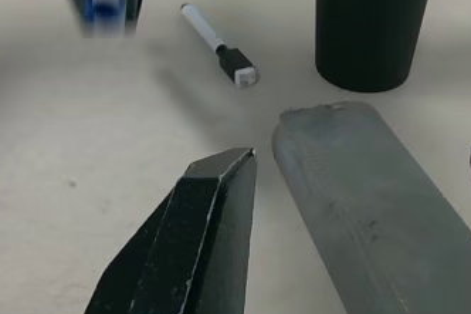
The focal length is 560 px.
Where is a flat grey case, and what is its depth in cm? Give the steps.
Pixel: (386, 243)
Opposite edges: (338, 292), (470, 230)
Apparent size = sqrt((470 - 338)^2 + (292 - 230)^2) = 146 px
True size: about 5.3 cm
Depth = focal length * true size / apparent size = 560 * 5.3 / 146 = 20.3 cm
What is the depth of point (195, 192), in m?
0.077
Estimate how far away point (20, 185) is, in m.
0.255
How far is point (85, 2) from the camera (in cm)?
21.3
